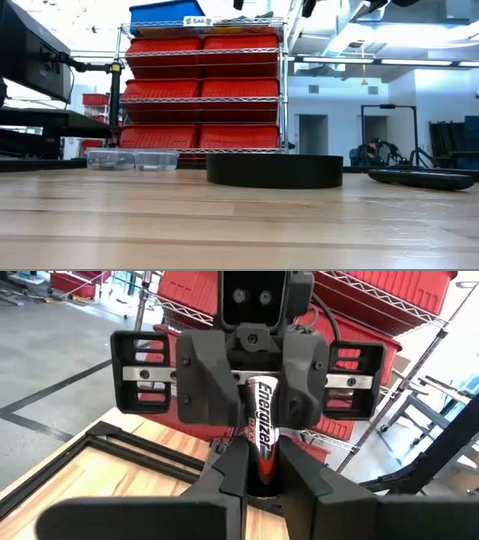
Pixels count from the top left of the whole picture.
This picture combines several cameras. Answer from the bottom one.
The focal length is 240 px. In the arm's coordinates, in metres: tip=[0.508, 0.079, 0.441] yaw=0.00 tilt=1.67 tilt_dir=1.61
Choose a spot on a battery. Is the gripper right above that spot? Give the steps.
Battery: at (262, 424)
Going straight down, the gripper lands at: (264, 449)
Gap right in the image ≈ -0.007 m
Gap up in the image ≈ -0.008 m (measured parallel to the ground, though from here the point appears above the landing spot)
Image right, in the arm's axes = (cos(yaw), sin(yaw)) = (cos(0.00), sin(0.00)) = (1.000, 0.000)
Image up, in the arm's axes = (-sin(yaw), cos(yaw)) = (0.000, 1.000)
Move = gap right × image right + gap up × image up = -0.007 × (1.000, 0.000) + (-0.008) × (0.000, 1.000) = (-0.007, -0.008) m
Goal = tip + move = (0.508, 0.079) + (-0.007, -0.008) = (0.501, 0.071) m
Length of the move = √((-0.007)² + (-0.008)²) = 0.011 m
Lined up (within 0.02 m)? 0.011 < 0.02, so yes
